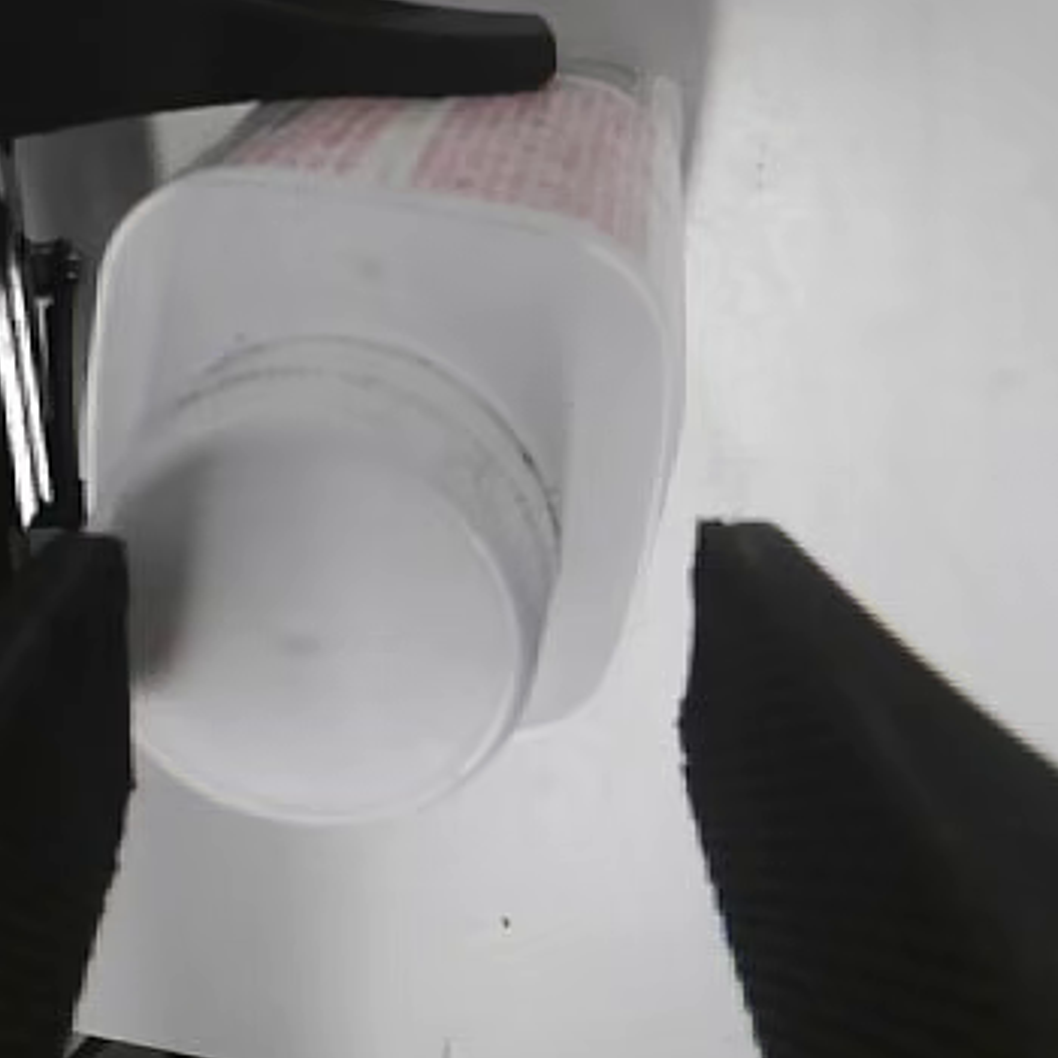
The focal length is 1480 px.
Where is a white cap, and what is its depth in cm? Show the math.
Position in the image: (334, 518)
Opposite edges: (300, 342), (374, 814)
Apparent size = √((374 − 300)² + (814 − 342)²) = 478 px
True size ≈ 3.7 cm
Distance from the camera = focal length × true size ÷ apparent size = 1480 × 3.7 ÷ 478 = 11.5 cm
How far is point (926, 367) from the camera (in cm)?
21.8
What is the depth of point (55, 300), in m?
0.200
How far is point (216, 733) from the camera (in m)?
0.115
